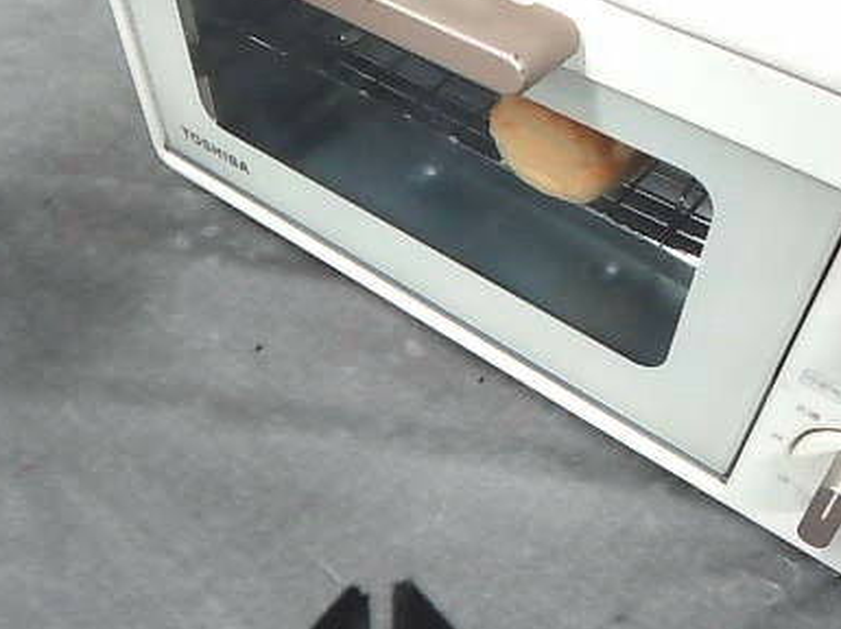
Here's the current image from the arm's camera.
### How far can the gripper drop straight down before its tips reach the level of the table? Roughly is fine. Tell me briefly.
The drop is 226mm.

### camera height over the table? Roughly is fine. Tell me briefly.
The camera is at 344mm.

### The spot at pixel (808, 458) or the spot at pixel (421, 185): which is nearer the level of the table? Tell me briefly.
The spot at pixel (421, 185) is lower.

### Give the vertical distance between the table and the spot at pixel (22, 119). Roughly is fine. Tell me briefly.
Its height is 0mm.

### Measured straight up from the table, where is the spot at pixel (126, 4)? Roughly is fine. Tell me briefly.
Its height is 106mm.

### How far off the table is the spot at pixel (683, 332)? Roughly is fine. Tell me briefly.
It's 96mm up.

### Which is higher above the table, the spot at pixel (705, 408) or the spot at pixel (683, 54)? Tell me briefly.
The spot at pixel (683, 54) is higher.

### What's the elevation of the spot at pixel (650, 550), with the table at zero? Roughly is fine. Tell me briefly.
Its height is 0mm.

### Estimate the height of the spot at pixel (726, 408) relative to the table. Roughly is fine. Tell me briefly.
It's 74mm up.

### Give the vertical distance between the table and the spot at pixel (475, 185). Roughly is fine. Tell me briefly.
It's 24mm up.

